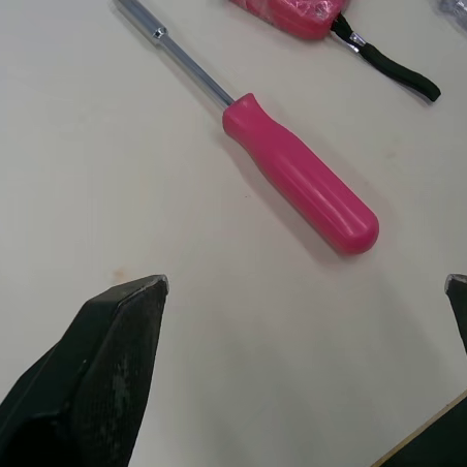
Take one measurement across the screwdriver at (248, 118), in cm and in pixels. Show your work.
True size ≈ 1.9 cm
Edge pixels: (230, 136), (260, 107)
Size in the image = √((260 - 230)² + (136 - 107)²) = 42 px
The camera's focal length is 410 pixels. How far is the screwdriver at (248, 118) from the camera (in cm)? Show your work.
Depth = focal length × true size / size in the image = 410 × 1.9 / 42 = 18.5 cm
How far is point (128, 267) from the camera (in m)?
0.174
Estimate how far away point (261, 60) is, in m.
0.209
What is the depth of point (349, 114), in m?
0.206
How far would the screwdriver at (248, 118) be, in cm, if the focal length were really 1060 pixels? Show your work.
Depth = focal length × true size / size in the image = 1060 × 1.9 / 42 = 48.0 cm
